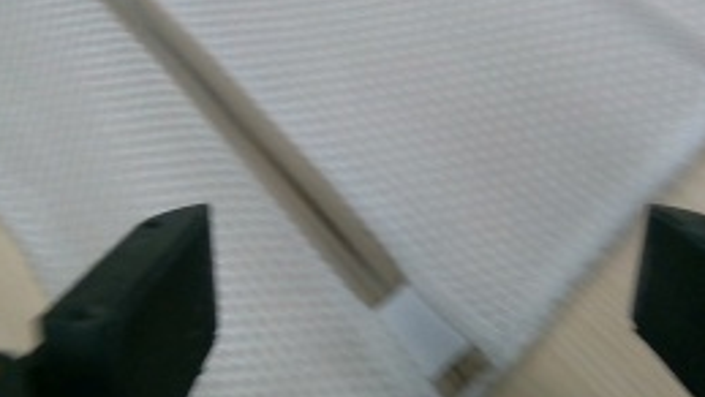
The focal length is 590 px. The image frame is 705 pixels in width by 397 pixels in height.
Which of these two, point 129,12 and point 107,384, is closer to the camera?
point 107,384

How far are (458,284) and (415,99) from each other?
2.29 inches

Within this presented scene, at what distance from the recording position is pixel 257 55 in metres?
0.195

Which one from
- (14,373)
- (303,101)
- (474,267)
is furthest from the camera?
(303,101)

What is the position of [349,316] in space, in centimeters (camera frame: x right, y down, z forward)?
(-0.1, 3.4, 17.0)

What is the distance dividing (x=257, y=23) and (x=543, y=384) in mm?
143

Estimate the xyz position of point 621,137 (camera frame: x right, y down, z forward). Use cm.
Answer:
(7.9, -1.8, 17.0)

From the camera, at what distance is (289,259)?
0.177 metres

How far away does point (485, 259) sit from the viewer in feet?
0.551

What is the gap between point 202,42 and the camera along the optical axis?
0.656 feet

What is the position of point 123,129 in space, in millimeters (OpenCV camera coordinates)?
(-75, -23, 196)

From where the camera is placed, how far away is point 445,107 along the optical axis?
0.181 m

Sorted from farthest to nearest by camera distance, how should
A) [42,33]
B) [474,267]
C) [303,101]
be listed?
[42,33]
[303,101]
[474,267]

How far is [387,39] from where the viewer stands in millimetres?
189

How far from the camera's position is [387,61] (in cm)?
18.7

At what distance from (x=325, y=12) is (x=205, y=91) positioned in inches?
1.85

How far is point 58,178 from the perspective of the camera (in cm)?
19.7

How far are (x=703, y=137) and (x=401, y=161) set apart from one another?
3.47 inches

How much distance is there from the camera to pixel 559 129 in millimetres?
173

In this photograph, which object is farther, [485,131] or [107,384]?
[485,131]

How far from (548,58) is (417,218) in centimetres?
6.4

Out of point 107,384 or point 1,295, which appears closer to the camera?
point 107,384

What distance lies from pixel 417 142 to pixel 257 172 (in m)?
0.050
